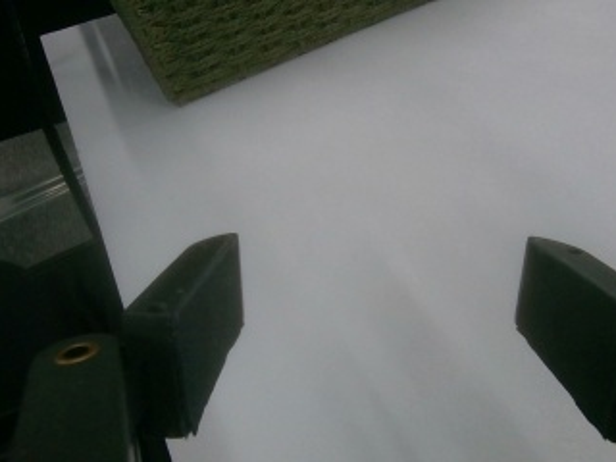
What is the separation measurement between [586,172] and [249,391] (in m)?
0.225

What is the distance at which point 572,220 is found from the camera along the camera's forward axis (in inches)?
8.61

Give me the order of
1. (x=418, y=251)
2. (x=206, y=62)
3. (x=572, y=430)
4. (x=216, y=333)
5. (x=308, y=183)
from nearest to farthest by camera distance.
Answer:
1. (x=216, y=333)
2. (x=572, y=430)
3. (x=418, y=251)
4. (x=308, y=183)
5. (x=206, y=62)

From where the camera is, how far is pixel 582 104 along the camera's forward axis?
0.270m

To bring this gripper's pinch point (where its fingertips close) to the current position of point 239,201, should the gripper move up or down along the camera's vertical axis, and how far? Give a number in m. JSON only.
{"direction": "up", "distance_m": 0.025}

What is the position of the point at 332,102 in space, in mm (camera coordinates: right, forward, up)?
(19, 312, 95)

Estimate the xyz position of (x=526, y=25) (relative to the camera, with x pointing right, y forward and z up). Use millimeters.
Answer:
(183, 335, 172)

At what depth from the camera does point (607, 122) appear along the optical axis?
0.256 meters

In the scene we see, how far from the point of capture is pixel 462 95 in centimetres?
29.4

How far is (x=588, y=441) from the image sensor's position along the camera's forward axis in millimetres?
158

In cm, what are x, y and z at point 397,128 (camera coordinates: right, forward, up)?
(6.2, 28.5, 7.1)

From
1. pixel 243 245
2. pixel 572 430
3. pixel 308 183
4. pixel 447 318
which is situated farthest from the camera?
pixel 308 183

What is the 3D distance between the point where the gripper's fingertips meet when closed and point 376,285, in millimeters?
109

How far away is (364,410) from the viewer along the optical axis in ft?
0.595

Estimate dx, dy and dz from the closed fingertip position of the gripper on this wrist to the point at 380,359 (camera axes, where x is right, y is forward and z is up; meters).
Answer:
(0.016, 0.082, -0.053)

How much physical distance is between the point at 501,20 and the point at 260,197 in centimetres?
26.5

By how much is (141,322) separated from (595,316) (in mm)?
79

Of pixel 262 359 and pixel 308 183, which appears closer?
pixel 262 359

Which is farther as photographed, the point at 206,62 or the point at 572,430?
the point at 206,62

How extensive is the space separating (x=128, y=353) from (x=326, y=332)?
14.4cm

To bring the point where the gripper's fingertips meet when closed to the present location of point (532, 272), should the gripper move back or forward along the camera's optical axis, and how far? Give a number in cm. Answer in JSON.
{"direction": "back", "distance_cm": 2.0}

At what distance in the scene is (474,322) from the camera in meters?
0.196

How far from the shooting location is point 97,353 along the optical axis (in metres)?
0.068

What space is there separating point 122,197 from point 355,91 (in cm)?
18.1

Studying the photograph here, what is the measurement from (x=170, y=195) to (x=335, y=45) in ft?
0.632

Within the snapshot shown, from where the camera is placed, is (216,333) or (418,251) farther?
(418,251)

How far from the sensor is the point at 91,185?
0.297 m
